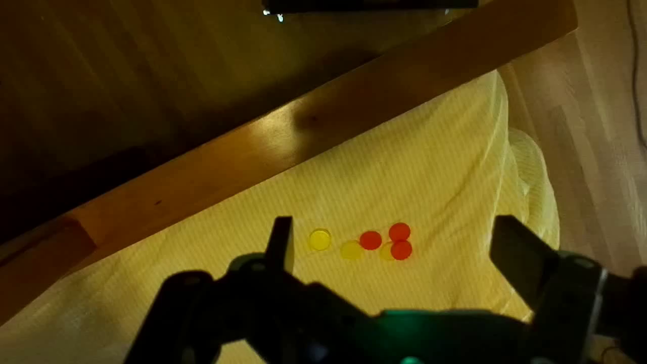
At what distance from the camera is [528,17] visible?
1.274 ft

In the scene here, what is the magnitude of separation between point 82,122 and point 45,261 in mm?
903

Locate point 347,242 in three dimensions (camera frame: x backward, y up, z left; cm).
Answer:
(-54.3, -8.5, -3.1)

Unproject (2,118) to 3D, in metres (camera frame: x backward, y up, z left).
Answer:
(-1.096, 0.196, 0.954)

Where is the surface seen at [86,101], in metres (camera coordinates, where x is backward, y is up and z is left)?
(-1.086, 0.243, 0.701)

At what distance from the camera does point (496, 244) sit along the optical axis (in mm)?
158

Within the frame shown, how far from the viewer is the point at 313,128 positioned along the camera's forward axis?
413 mm

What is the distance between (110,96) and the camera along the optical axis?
3.556ft

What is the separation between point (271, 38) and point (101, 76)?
0.500 metres

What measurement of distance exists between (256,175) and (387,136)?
189mm

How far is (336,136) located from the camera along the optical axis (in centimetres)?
41.6

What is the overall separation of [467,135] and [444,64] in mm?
138

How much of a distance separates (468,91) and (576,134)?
1.054 meters

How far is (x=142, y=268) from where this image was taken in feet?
1.753

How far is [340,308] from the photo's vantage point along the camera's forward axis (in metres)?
0.090

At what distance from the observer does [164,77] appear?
1.072 m

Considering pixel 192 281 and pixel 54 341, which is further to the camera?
pixel 54 341

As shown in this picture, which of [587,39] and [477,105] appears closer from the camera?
[477,105]

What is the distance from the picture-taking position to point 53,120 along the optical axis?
1100mm

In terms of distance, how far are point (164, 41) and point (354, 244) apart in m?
0.858

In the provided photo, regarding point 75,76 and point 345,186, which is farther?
point 75,76

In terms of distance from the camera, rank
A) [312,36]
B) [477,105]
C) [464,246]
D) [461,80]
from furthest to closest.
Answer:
[312,36] > [464,246] > [477,105] > [461,80]

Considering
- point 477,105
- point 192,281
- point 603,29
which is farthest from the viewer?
point 603,29
